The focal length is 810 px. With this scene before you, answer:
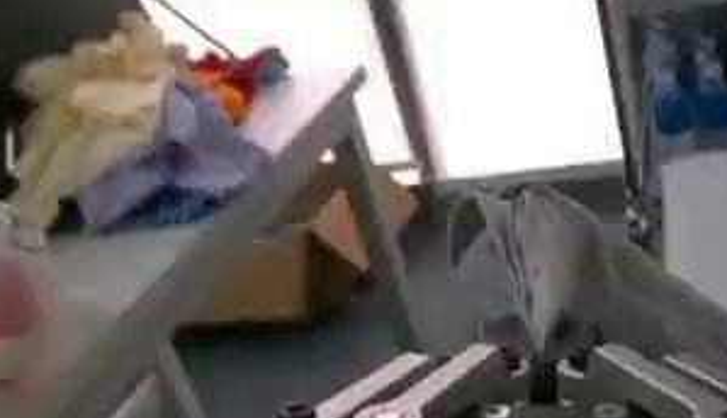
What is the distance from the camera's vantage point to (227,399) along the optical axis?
6.220ft

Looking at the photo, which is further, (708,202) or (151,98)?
(151,98)

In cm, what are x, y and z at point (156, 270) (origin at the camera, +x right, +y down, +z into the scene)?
(-16.3, 4.8, 69.2)

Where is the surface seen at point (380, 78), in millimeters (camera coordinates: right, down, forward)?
(53, -361, 2223)

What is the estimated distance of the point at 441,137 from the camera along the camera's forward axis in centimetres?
224.1

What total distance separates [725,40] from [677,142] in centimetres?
21.3

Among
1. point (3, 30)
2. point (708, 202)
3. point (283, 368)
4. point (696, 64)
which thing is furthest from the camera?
point (283, 368)

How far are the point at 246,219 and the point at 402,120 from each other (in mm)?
1461

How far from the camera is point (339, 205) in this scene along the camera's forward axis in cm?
200.8

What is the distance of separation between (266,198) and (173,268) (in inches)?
6.61

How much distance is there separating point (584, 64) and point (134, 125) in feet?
4.701

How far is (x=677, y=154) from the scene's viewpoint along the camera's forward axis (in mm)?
1354

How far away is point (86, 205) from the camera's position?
809 mm

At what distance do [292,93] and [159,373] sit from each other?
0.649m

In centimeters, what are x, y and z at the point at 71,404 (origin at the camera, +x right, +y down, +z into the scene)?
(-19.0, 12.8, 58.4)

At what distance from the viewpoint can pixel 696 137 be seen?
1336mm

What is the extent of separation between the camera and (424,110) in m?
2.191

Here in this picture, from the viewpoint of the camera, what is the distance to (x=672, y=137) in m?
1.352

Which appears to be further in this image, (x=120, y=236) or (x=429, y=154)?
(x=429, y=154)

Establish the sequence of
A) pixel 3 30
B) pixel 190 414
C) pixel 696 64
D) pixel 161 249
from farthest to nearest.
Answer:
pixel 190 414, pixel 696 64, pixel 3 30, pixel 161 249

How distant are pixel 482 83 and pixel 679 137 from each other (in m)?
0.835

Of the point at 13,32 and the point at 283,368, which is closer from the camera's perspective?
the point at 13,32

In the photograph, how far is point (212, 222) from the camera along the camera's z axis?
0.759 metres
